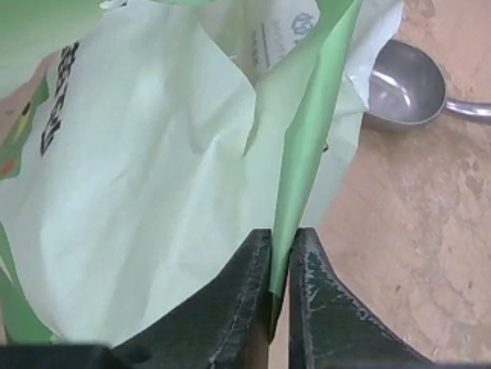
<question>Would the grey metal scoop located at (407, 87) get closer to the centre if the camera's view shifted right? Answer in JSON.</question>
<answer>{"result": "yes"}</answer>
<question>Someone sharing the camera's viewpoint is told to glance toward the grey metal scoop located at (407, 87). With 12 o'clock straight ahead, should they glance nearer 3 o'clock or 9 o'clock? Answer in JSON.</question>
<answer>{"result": "3 o'clock"}</answer>
